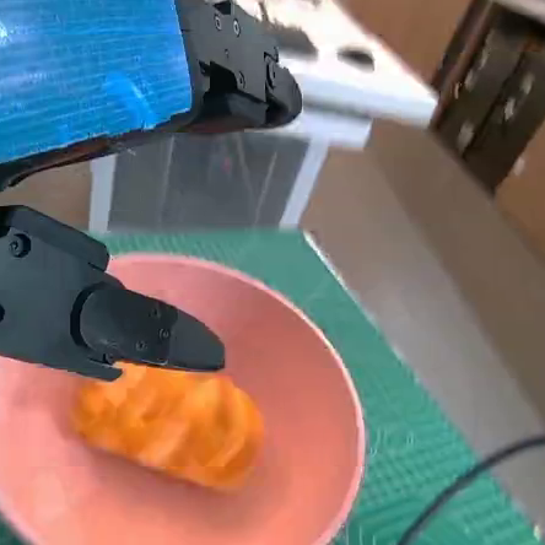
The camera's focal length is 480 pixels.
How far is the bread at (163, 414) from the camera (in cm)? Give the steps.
Actual span ≈ 10.5 cm
Endpoints: (81, 387), (262, 447)
Span in pixels = √((262 − 81)² + (447 − 387)²) = 191 px
Depth = focal length × actual span / span in pixels = 480 × 10.5 / 191 = 26.4 cm
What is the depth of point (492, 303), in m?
1.666
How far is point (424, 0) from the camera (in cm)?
280.6
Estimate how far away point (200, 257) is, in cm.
48.8
